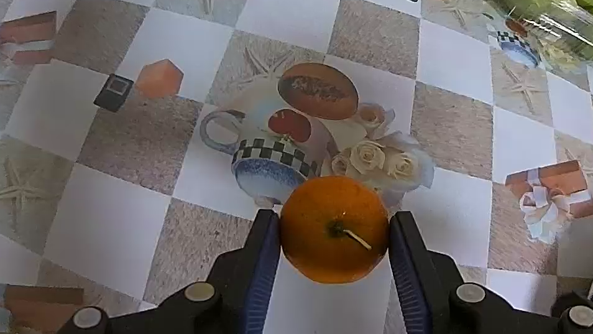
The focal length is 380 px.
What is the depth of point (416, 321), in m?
0.079
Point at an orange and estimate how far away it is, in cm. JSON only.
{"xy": [335, 221], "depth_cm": 11.3}
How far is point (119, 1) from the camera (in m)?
0.241
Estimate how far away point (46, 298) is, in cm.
15.0
